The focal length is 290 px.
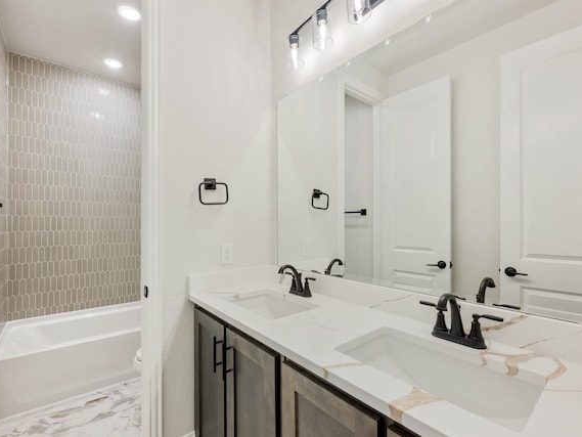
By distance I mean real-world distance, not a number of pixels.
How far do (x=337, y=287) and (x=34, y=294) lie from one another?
8.91 ft

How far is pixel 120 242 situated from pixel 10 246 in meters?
0.83

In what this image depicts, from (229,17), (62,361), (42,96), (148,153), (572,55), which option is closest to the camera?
(572,55)

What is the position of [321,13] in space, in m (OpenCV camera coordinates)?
(0.15, -1.03, 1.44)

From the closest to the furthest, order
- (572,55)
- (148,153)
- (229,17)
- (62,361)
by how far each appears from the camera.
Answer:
(572,55), (148,153), (229,17), (62,361)

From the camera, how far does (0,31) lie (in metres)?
2.11

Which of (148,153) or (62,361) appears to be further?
(62,361)

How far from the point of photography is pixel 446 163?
3.70 feet

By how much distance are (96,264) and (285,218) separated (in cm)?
218

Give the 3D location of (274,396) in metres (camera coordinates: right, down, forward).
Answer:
(-0.06, 0.59, 0.94)

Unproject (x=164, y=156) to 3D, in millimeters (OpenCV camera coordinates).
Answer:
(-651, -319, 1440)

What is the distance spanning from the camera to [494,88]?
996mm

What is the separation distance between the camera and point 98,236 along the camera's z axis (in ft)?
9.20

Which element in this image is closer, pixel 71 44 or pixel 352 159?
pixel 352 159

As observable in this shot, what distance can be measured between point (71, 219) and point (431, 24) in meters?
3.15

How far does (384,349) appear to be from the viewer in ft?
3.47

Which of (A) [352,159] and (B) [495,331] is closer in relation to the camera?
(B) [495,331]

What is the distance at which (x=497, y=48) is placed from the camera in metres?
0.99

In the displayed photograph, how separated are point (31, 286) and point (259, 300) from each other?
7.45ft

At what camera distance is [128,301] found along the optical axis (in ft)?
9.71

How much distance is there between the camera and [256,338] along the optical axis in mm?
1041

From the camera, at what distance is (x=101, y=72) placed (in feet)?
9.08

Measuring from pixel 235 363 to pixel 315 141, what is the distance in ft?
4.09
